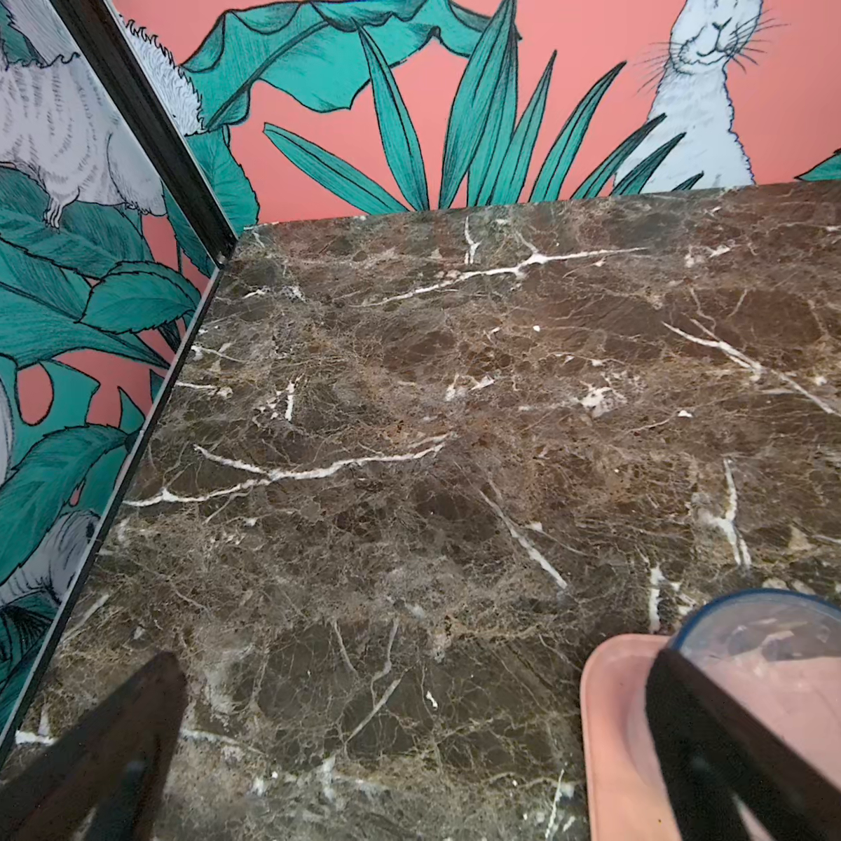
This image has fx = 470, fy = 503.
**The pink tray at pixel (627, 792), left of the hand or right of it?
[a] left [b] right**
[b] right

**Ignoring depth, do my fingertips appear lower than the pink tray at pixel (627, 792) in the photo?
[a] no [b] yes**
[a] no

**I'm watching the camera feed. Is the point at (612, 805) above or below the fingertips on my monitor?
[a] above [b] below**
[b] below

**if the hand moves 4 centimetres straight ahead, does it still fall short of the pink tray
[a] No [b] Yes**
[b] Yes

